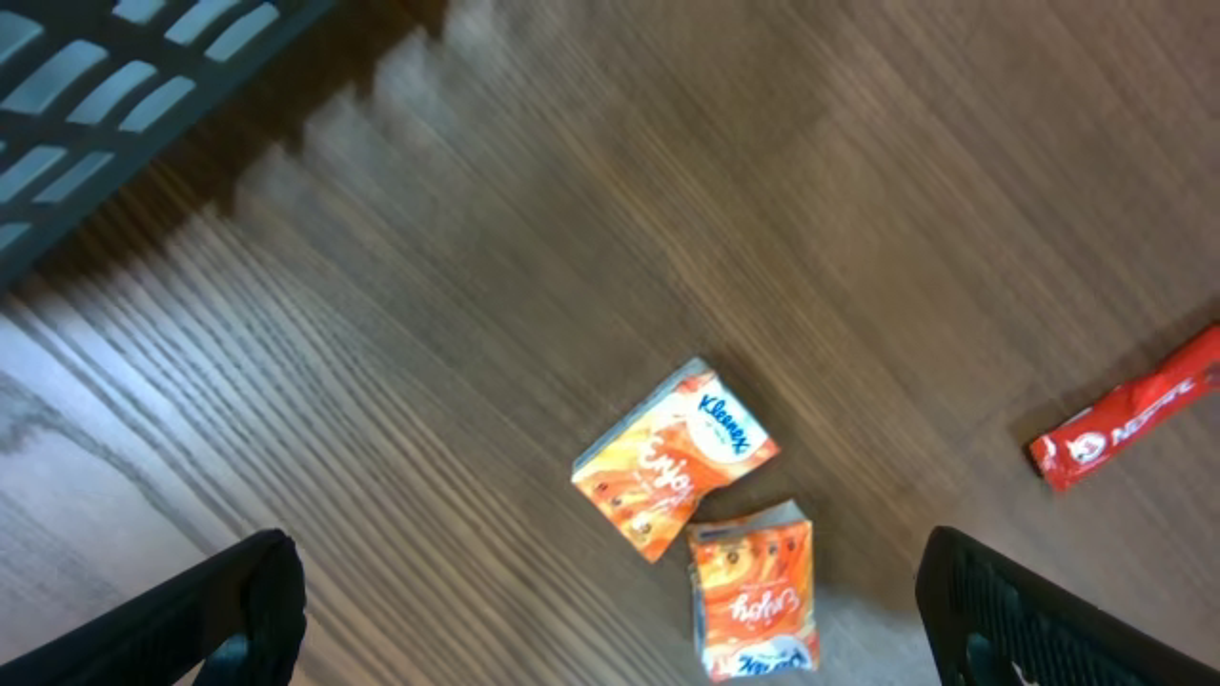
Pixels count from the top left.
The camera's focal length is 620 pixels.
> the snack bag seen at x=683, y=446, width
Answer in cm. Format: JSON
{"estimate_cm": 4}
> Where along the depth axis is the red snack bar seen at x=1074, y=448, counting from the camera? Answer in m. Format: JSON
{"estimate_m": 0.29}
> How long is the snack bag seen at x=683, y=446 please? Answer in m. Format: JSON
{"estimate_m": 0.07}
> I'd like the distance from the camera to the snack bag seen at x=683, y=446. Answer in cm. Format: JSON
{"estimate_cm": 25}
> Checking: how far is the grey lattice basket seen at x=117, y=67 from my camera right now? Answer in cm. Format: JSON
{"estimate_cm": 16}
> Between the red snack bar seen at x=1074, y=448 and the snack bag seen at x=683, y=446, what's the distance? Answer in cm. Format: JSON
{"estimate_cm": 19}
